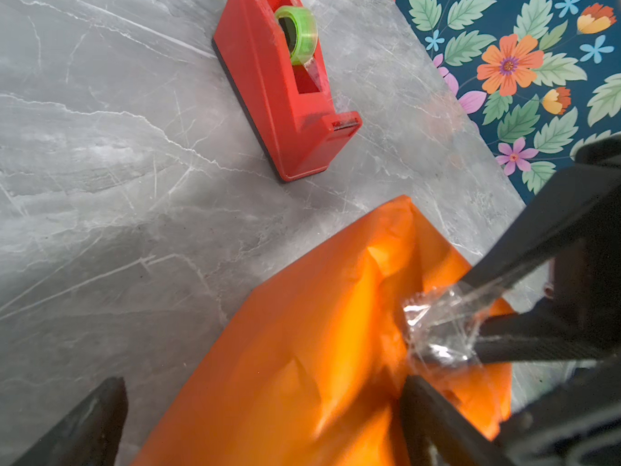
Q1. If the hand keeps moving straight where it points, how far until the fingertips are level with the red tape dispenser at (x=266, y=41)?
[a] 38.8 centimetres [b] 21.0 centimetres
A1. [b] 21.0 centimetres

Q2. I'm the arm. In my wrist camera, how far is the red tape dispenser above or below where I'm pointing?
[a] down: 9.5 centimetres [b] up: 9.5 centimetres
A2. [b] up: 9.5 centimetres

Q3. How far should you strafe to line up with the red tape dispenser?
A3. Left: 0.2 centimetres.

